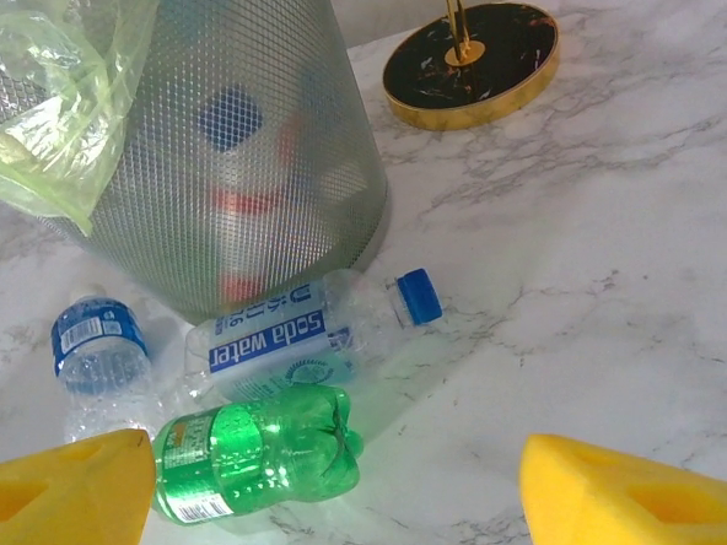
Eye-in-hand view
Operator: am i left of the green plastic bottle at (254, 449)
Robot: no
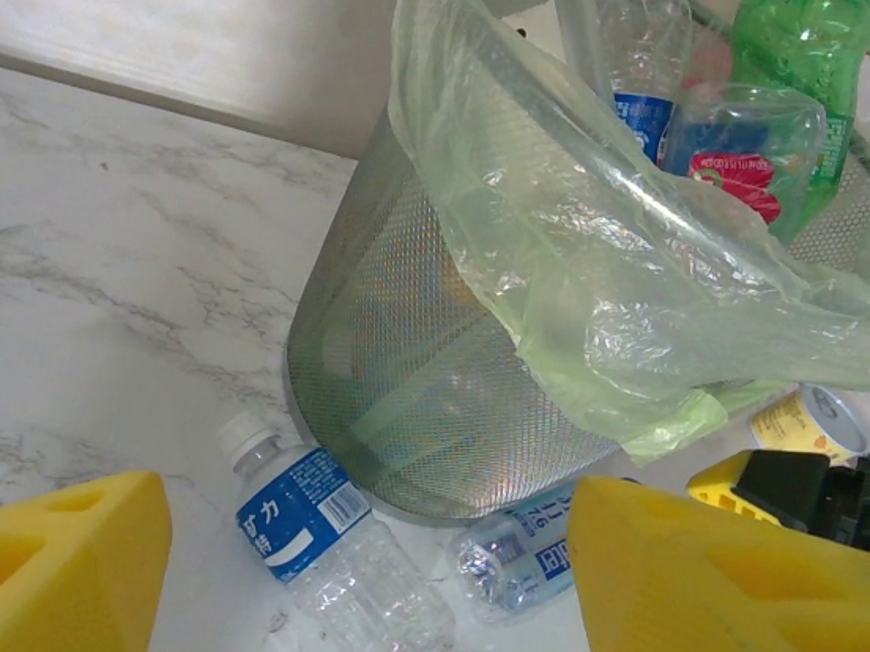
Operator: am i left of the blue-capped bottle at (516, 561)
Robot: yes
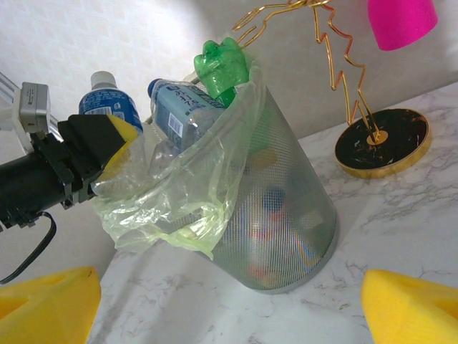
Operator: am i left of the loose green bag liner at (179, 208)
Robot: no
